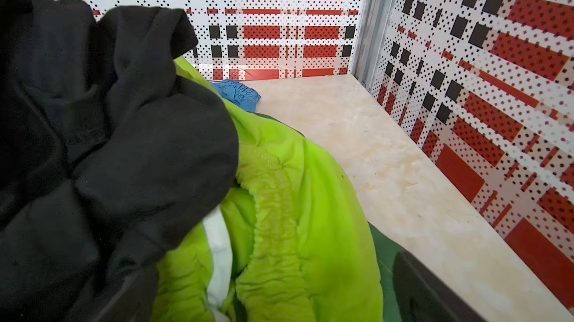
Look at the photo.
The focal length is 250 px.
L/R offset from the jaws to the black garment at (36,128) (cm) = left by 10
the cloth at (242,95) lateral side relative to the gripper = left
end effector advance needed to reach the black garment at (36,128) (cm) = 3
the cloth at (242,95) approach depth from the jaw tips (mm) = 295
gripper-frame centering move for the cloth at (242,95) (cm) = left by 5, down by 5
